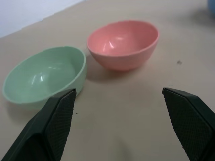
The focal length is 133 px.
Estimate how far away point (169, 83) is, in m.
0.207
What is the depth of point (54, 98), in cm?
7.6
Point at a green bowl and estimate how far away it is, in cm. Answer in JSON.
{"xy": [45, 73], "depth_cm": 26.0}
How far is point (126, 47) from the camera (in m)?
0.271
